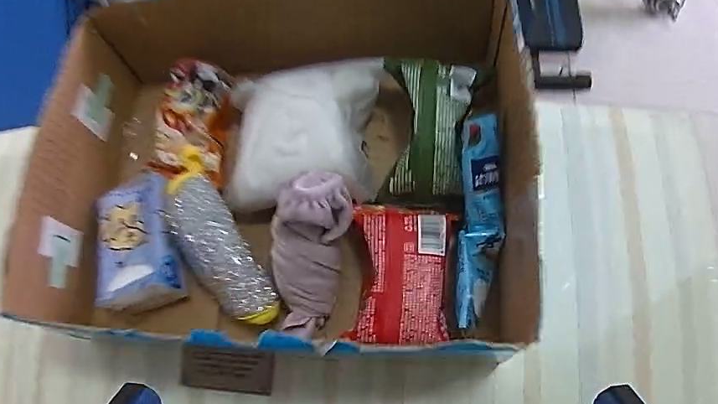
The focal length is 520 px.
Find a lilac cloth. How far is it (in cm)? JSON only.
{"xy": [308, 246], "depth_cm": 31.6}
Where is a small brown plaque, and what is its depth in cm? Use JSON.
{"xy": [226, 370], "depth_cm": 35.7}
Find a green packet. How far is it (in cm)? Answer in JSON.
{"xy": [430, 129], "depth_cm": 33.2}
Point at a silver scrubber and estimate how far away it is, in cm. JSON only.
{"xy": [224, 259], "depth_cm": 33.4}
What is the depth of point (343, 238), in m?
0.360
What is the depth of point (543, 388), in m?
0.331
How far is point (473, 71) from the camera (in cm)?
34.5
